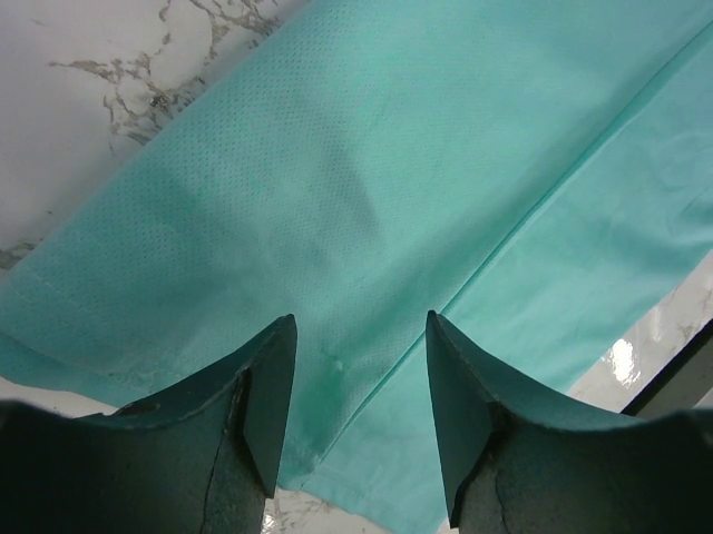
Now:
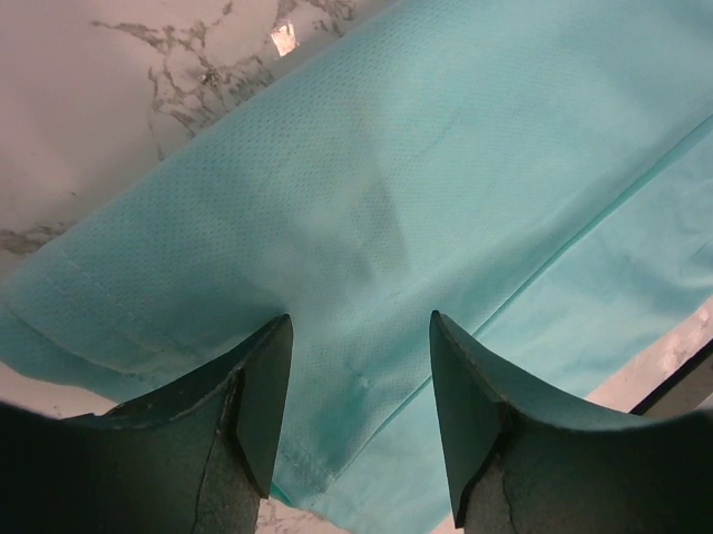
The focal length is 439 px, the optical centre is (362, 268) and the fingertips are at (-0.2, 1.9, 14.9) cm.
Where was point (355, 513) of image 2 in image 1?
[365, 499]
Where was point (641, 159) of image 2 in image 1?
[594, 120]
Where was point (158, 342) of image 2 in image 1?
[127, 341]
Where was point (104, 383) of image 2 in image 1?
[87, 384]
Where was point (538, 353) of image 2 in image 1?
[529, 327]
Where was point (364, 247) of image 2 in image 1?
[318, 236]
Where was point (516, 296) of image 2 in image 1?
[482, 269]
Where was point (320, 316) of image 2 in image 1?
[288, 306]
